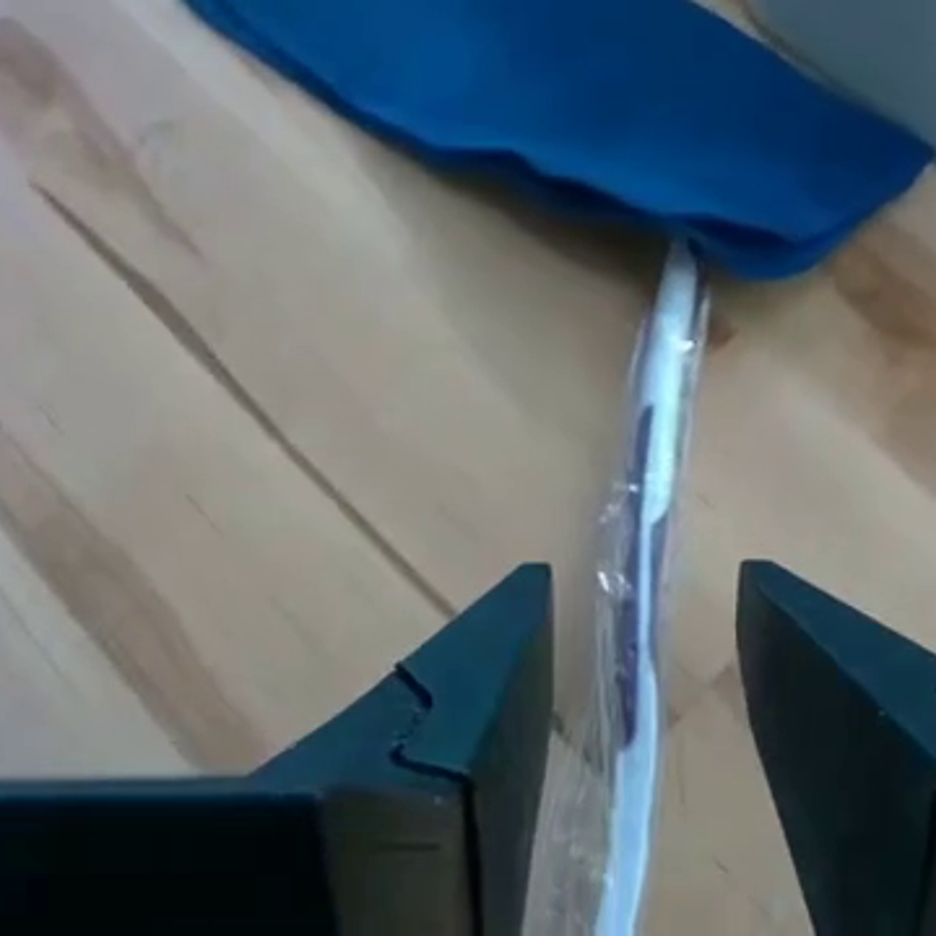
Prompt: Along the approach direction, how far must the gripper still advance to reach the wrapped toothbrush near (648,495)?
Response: 4.3 centimetres

